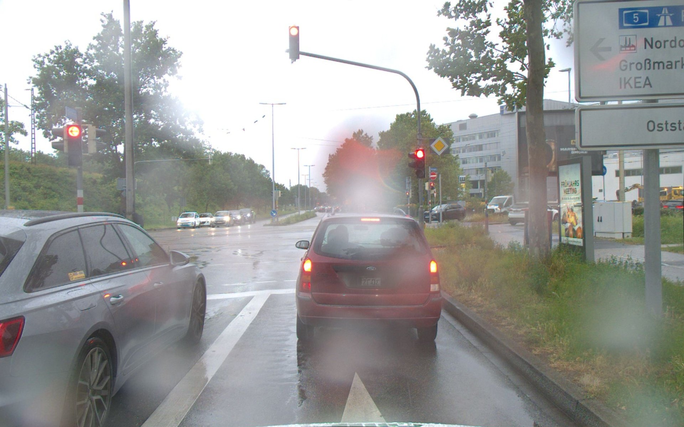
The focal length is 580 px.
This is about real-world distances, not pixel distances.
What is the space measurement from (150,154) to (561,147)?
55.6 meters

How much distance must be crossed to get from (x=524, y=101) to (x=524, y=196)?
43.4 inches

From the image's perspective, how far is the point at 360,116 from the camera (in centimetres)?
1689

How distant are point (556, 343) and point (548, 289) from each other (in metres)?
1.61

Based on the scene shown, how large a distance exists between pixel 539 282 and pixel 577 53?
10.8ft

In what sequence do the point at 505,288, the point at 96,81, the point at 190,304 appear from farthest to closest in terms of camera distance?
the point at 96,81
the point at 505,288
the point at 190,304

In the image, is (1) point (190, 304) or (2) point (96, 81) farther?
(2) point (96, 81)

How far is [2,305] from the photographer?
2.91 metres

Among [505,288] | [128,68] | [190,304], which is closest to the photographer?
[190,304]

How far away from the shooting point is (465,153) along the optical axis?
726cm

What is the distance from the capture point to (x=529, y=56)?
6958 mm

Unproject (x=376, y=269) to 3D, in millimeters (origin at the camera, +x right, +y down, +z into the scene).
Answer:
(307, 603, 6094)

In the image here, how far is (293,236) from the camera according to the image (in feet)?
19.9

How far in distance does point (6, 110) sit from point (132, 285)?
42143 mm

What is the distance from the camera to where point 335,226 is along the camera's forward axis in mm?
6171

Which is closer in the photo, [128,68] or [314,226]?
[314,226]

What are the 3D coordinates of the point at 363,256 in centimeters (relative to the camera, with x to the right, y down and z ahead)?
(17, 47, 608)

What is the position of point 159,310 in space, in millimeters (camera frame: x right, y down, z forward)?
(-1609, 819, 4928)

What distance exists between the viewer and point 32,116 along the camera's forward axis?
205 feet

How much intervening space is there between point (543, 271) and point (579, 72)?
322cm

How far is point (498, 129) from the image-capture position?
7.16m

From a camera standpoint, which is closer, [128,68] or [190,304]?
[190,304]

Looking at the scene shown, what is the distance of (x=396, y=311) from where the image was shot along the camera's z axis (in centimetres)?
599
